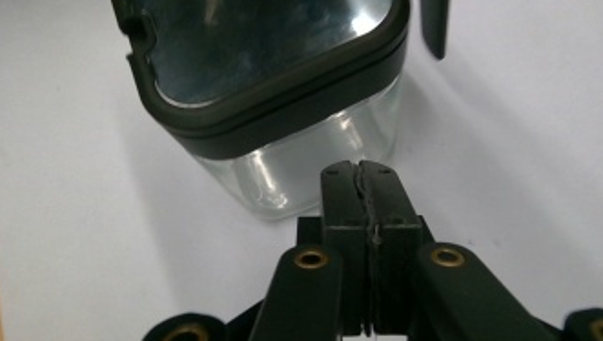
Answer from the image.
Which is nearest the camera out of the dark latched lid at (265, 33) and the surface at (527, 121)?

the dark latched lid at (265, 33)

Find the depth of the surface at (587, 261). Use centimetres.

around 14.7 centimetres

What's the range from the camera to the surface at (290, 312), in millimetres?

around 59 millimetres

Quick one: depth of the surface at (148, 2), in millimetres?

around 115 millimetres

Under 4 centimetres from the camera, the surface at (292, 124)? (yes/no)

no

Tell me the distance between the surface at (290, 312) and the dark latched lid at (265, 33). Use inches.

around 3.0 inches

